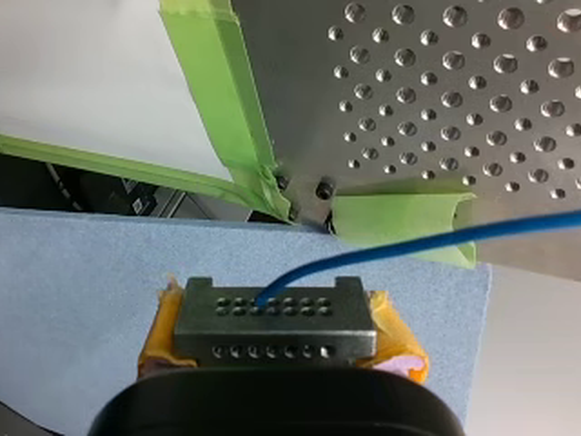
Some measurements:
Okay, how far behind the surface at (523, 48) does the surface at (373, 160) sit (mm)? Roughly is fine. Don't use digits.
eighty millimetres

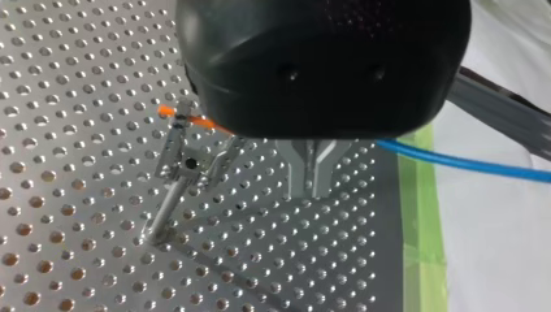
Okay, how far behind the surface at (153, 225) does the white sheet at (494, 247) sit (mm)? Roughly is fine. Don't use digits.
one hundred sixty-five millimetres

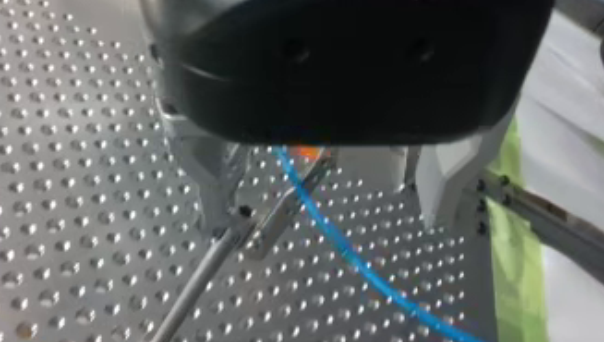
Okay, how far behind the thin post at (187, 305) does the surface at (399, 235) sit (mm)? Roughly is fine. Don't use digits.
one hundred eighty-seven millimetres

